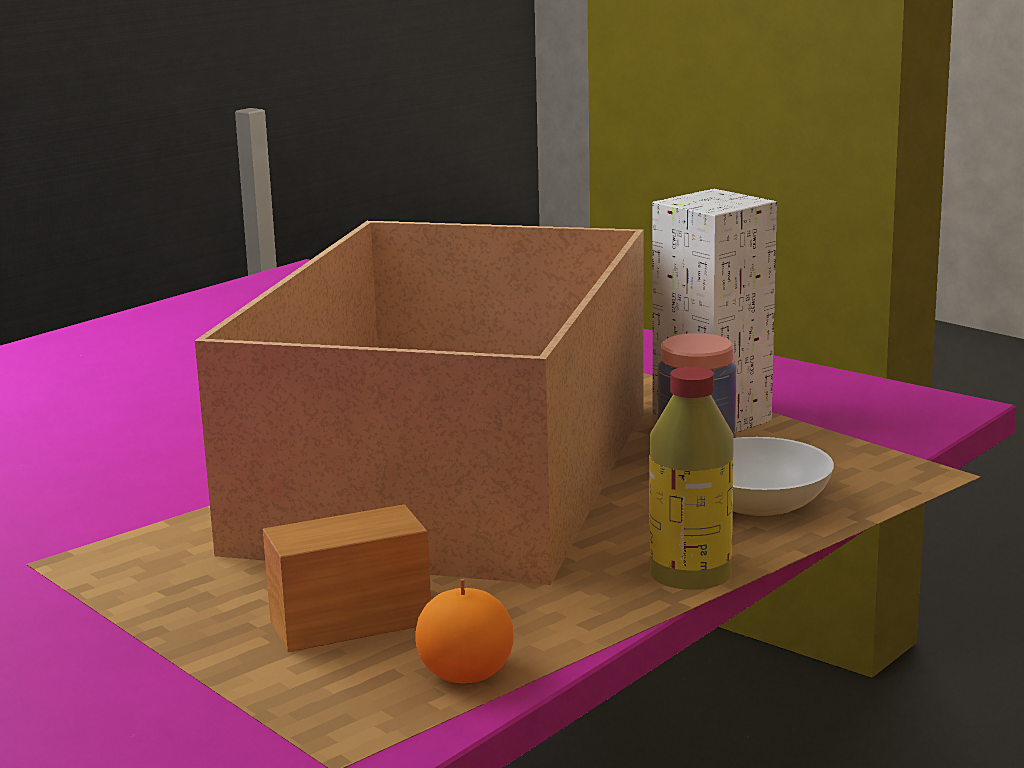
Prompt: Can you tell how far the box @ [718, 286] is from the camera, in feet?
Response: 4.6ft.

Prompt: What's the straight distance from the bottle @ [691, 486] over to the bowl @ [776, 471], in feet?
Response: 0.7ft.

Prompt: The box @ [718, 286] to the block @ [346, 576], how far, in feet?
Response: 1.5ft.

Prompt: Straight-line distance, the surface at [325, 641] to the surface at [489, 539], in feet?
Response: 0.5ft.

